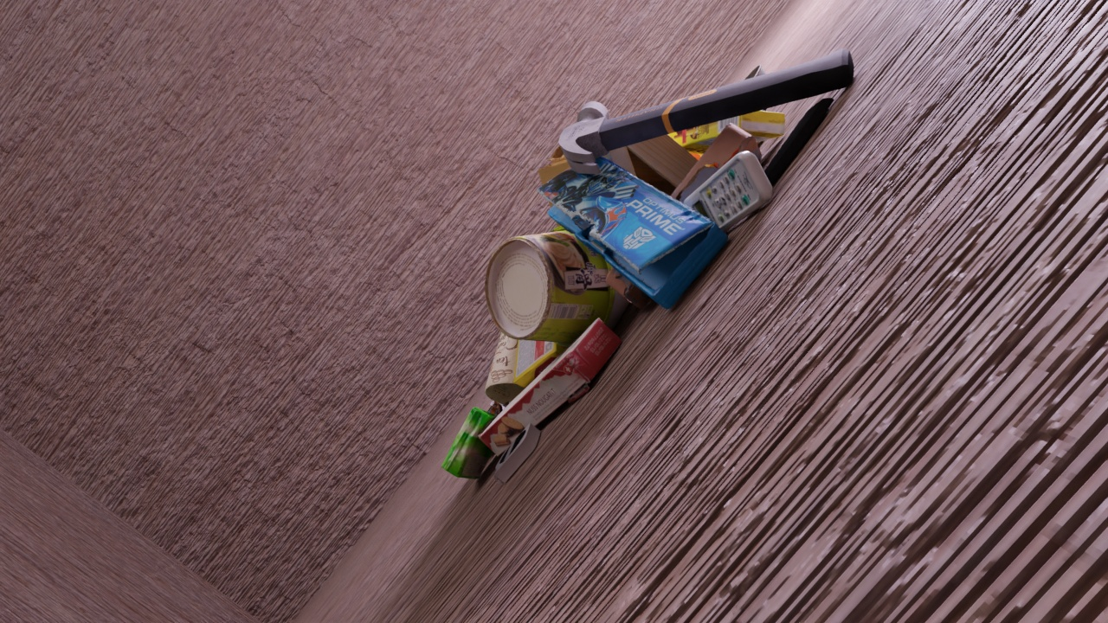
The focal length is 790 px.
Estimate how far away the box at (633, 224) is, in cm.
81.0
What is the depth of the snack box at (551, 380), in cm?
94.6
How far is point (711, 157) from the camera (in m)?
0.857
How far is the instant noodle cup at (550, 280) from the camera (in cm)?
92.8
